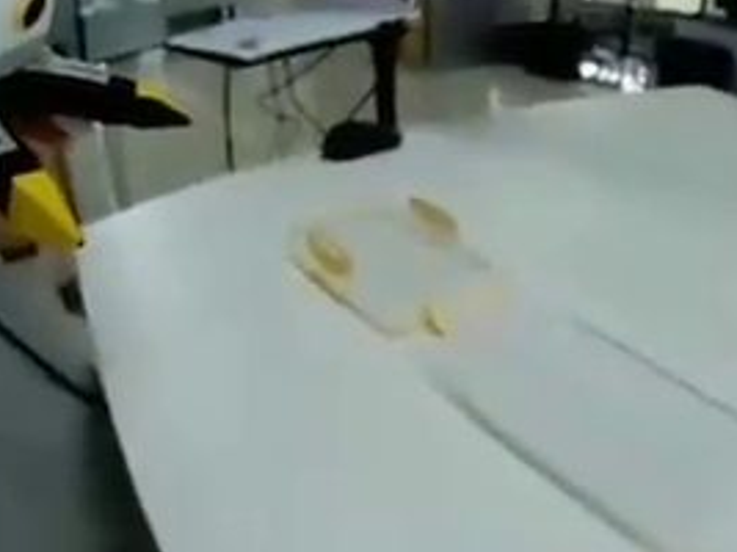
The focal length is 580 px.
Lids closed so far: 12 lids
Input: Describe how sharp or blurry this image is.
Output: Blurry and low in detail
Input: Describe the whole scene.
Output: A large white tabletop fills most of the view, with a pale, see-through item with yellowish tabs lying on it. Dark jaws with yellow parts show at the left edge. Another table and some dark items are visible in the room behind.
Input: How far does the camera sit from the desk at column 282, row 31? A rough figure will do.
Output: Depth: 74 cm.
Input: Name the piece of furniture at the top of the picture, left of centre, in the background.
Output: A table with thin dark legs
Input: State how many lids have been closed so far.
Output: So far, 12 lids have been closed.
